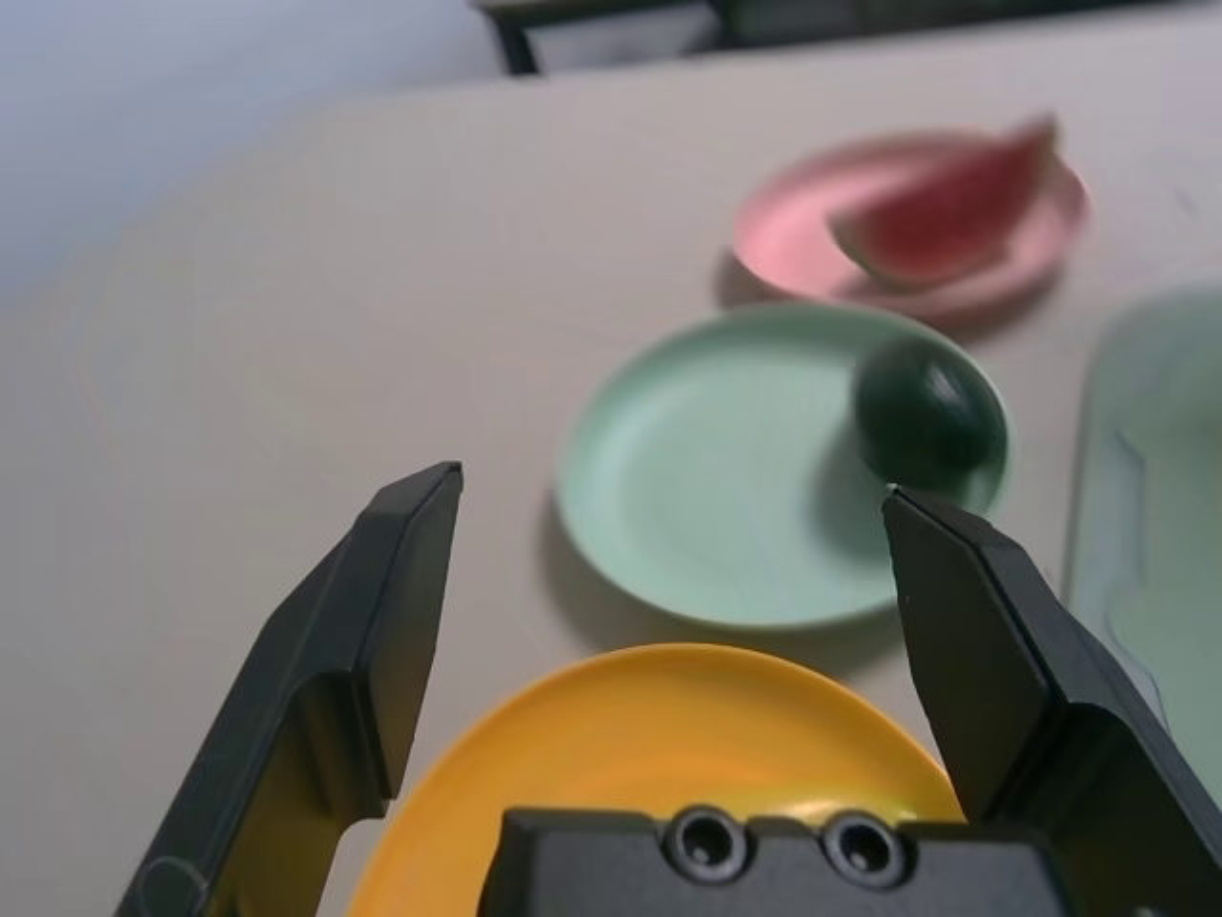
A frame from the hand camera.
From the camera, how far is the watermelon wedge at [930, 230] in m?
0.373 m
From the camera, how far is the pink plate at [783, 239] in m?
0.434 m
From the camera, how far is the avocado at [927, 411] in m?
0.279 m
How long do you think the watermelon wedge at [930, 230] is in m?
0.101 m
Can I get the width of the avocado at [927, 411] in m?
0.052 m
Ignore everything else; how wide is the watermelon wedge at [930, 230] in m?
0.055 m
